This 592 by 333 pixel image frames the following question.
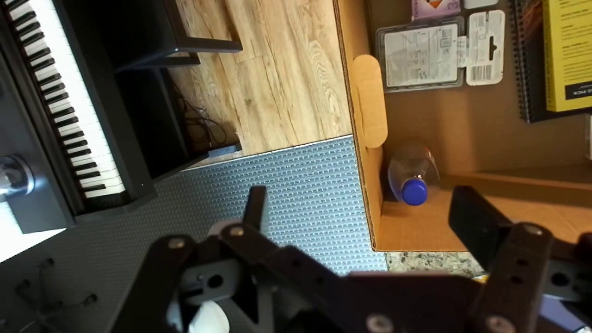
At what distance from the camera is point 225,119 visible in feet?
5.34

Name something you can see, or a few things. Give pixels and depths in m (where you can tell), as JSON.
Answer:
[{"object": "speckled counter", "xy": [428, 260]}, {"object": "yellow book", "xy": [569, 55], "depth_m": 0.444}]

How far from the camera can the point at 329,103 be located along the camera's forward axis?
1.47 m

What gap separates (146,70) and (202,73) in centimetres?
25.0

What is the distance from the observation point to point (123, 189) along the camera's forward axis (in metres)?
0.99

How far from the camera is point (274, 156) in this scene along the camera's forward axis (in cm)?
161.0

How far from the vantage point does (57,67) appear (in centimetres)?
93.4

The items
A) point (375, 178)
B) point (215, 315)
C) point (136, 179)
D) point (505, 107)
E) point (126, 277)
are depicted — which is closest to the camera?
point (375, 178)

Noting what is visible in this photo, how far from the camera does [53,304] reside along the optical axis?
2443 mm

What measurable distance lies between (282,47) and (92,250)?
69.92 inches

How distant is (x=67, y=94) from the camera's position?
95.5 centimetres

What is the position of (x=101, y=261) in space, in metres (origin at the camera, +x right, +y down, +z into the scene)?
(-1.260, 0.604, 2.169)

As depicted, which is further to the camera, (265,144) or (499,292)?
(265,144)

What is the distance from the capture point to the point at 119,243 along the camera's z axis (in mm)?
2065

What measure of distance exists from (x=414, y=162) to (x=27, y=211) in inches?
45.74

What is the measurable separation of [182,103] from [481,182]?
4.819 ft

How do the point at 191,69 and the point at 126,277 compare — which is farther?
the point at 126,277

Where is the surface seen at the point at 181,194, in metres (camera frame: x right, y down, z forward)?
(-0.622, 0.144, 1.815)
